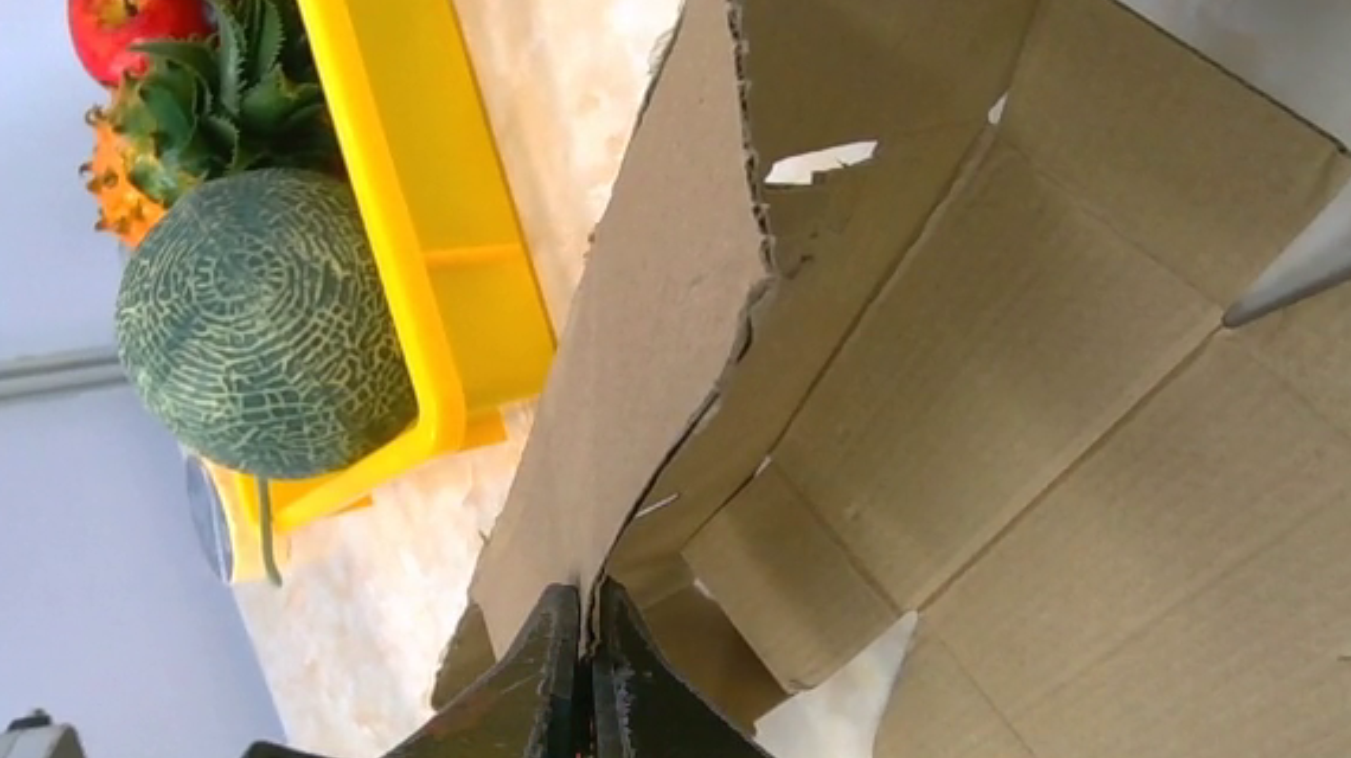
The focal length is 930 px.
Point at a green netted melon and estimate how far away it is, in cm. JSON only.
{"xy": [259, 344], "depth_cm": 31.5}
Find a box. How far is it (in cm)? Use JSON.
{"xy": [932, 380], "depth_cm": 21.1}
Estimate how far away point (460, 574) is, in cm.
44.4
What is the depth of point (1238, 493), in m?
0.171
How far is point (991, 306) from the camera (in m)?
0.196
